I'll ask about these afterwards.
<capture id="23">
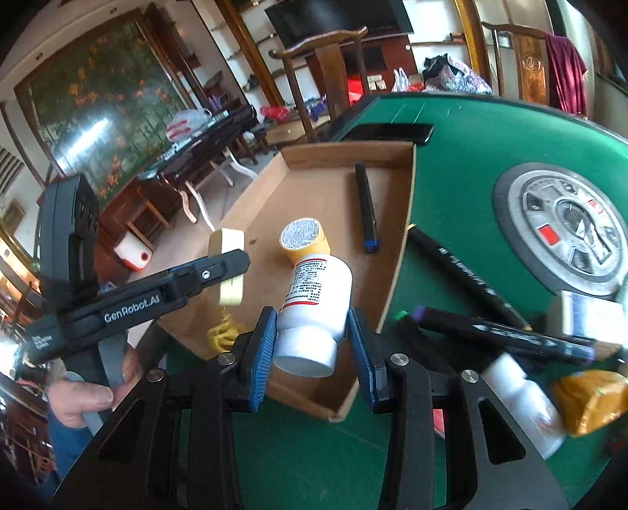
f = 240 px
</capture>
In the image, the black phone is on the right.
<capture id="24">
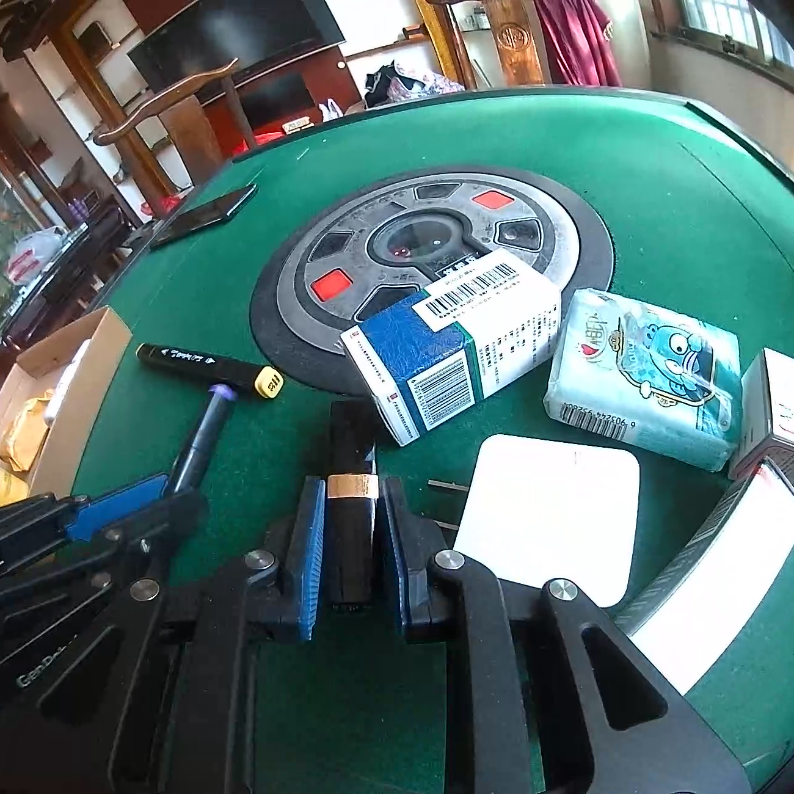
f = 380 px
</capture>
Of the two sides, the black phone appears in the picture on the left.
